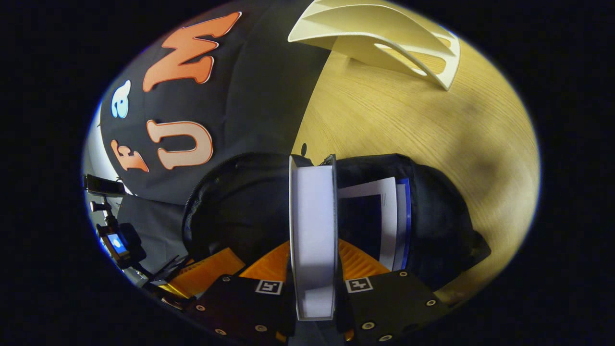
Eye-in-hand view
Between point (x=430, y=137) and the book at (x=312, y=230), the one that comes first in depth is the book at (x=312, y=230).
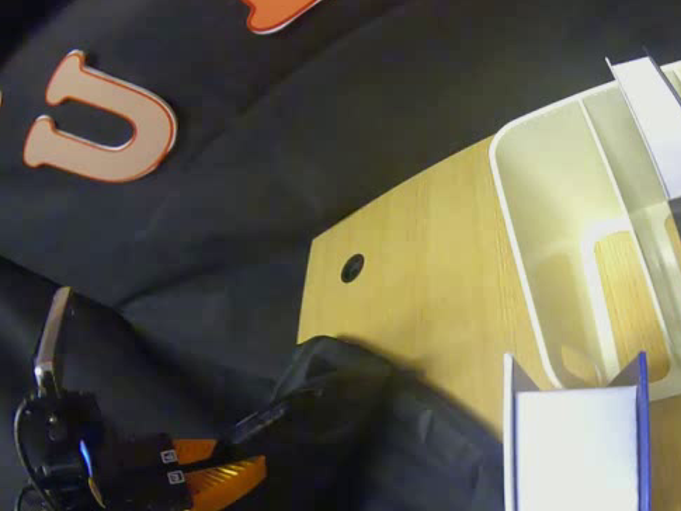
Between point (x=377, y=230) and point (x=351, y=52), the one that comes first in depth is point (x=351, y=52).
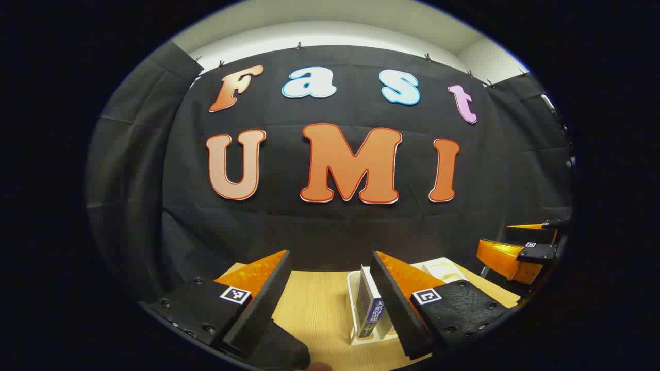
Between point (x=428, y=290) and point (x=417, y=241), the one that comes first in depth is point (x=428, y=290).
